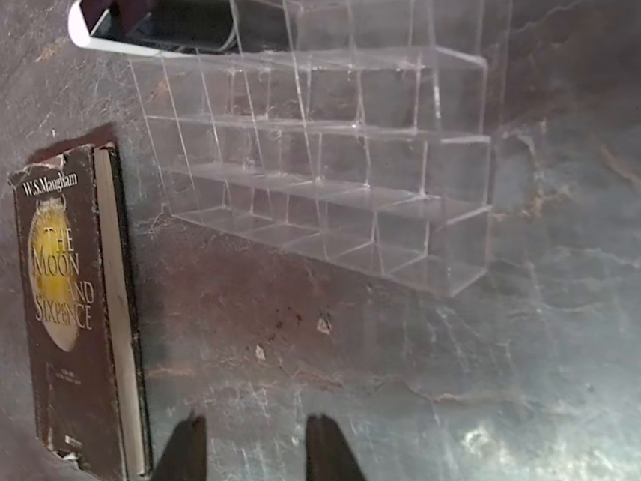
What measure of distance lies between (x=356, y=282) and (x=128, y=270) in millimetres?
182

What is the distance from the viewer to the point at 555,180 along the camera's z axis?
0.186 m

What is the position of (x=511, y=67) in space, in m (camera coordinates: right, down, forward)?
(0.067, -0.059, 0.186)

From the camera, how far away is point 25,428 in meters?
0.491

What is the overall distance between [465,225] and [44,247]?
331 mm

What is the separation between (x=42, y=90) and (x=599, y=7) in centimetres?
40.2

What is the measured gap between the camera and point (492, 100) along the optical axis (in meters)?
0.191

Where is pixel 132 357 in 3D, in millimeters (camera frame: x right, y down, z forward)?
(-132, 74, 348)

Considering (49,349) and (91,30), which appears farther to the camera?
(49,349)

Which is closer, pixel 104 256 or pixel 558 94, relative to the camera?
pixel 558 94

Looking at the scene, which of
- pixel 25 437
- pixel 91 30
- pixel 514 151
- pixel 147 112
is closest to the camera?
pixel 91 30

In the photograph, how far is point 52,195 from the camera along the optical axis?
36.5 cm

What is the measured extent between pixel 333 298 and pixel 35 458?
0.402 m

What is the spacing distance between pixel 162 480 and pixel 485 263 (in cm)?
15.4

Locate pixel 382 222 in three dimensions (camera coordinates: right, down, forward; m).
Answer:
(0.025, -0.009, 0.225)

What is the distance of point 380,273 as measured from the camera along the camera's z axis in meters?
0.231

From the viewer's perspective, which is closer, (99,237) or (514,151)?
(514,151)

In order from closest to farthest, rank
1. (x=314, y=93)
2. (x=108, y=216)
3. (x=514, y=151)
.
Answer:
1. (x=514, y=151)
2. (x=314, y=93)
3. (x=108, y=216)

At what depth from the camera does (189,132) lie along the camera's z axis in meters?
0.290

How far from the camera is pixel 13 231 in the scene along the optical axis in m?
0.462

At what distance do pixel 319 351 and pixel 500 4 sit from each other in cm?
16.4

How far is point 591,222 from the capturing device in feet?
0.598

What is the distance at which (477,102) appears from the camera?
0.193 m
